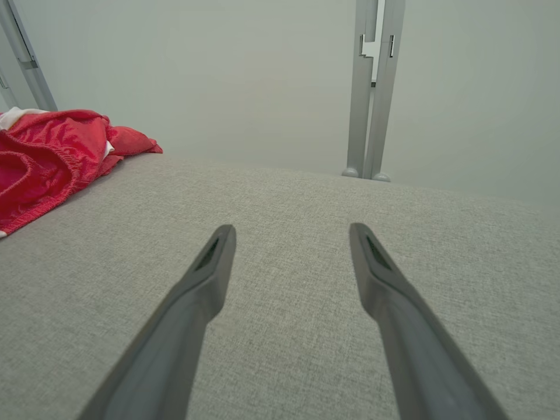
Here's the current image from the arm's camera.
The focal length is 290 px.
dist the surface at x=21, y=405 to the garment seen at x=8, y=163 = 276 mm.
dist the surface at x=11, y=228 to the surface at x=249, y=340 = 275 mm.
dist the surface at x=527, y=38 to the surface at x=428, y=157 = 235 mm.
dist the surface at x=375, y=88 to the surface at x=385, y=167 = 164 mm.
